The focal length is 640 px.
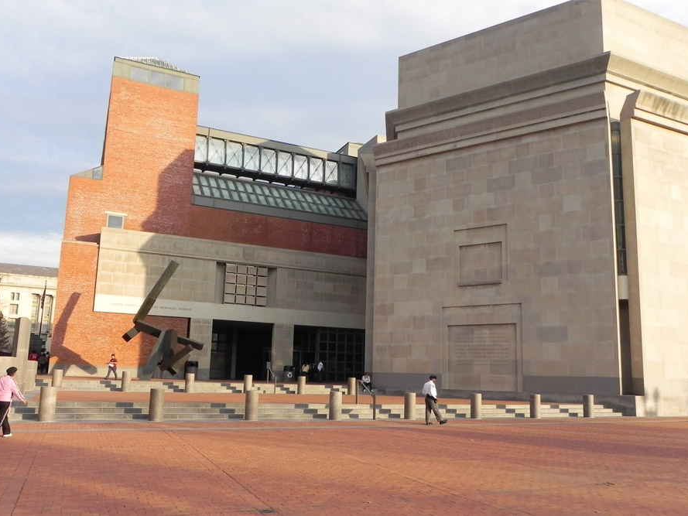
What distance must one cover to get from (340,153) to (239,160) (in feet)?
36.9

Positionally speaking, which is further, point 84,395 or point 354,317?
point 354,317

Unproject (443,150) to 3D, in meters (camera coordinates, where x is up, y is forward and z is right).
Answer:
(5.58, 33.57, 5.14)

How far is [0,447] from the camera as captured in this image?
11.9m

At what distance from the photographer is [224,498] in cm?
808

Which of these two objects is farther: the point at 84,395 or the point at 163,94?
the point at 163,94

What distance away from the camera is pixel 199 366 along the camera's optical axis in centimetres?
4039

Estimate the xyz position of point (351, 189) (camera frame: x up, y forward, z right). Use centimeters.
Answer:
(598, 5656, 67)

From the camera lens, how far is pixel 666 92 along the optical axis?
3213 centimetres

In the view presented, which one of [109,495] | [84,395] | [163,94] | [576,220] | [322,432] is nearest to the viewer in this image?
[109,495]

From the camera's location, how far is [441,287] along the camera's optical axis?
107 ft

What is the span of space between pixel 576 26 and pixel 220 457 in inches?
1137

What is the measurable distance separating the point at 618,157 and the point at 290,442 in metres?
22.0

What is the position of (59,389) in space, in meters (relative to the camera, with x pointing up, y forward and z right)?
(-5.64, 27.33, -12.21)

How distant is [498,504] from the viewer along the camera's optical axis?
8.30m

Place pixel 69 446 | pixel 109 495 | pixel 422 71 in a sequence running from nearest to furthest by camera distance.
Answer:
pixel 109 495
pixel 69 446
pixel 422 71

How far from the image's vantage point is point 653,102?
28989 millimetres

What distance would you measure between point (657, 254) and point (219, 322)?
27699 mm

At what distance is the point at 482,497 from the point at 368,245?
2957cm

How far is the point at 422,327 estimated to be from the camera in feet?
108

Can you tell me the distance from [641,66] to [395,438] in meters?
24.0

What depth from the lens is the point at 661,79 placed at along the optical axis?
31.7 meters

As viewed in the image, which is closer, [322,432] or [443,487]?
[443,487]
